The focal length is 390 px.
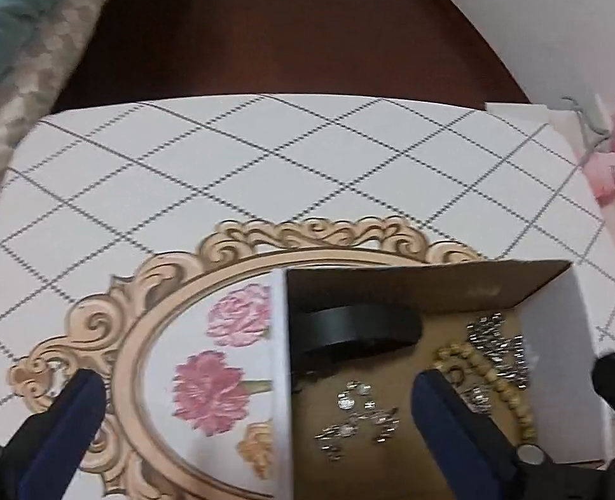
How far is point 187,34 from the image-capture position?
43.12 inches

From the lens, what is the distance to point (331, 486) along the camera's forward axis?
191 mm

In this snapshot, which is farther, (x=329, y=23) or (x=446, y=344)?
(x=329, y=23)

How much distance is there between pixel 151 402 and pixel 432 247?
21.3 cm

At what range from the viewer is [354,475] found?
0.639 ft

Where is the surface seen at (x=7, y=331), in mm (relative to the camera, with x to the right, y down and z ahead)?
(-202, 56, 204)

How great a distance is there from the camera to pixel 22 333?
0.206 meters

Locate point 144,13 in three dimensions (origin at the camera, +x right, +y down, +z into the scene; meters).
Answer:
(-0.568, -0.886, 1.157)

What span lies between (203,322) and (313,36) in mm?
1176

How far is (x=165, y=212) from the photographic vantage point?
0.855 feet

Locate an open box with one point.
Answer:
[564, 338]

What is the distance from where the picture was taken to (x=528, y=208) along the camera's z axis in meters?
0.303

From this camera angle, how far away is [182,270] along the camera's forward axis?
24.3 centimetres

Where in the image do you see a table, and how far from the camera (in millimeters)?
[189,159], 284 millimeters

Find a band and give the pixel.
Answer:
[354, 328]

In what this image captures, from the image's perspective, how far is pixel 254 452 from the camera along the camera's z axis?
0.645 ft

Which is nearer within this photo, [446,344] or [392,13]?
[446,344]

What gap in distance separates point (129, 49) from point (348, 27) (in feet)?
2.416

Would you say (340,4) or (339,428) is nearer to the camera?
(339,428)

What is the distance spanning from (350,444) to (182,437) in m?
0.096

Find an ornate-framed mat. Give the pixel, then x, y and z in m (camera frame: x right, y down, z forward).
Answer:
[138,338], at (-0.102, 0.054, 0.218)
